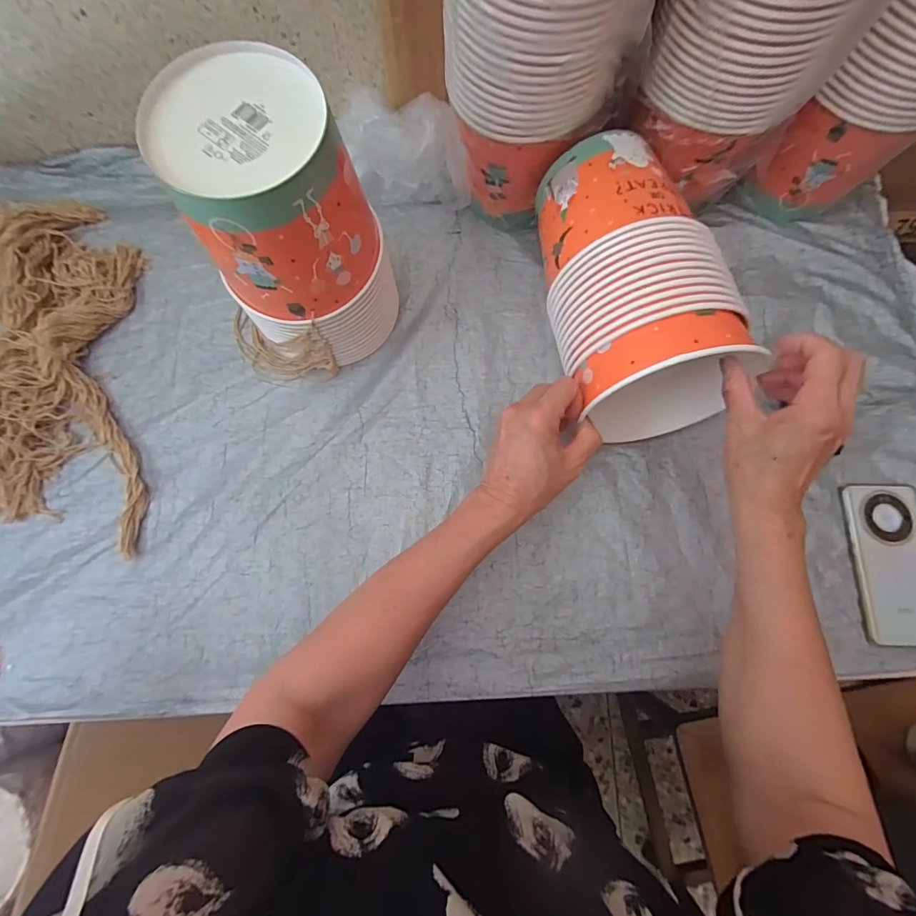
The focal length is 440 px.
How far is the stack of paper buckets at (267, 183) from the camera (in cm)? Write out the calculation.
Opposite edges: (188, 52), (379, 348)
Physical size: about 33.4 cm
Apparent size = sqrt((379 - 188)^2 + (348 - 52)^2) = 352 px
Depth = focal length * physical size / apparent size = 440 * 33.4 / 352 = 41.8 cm
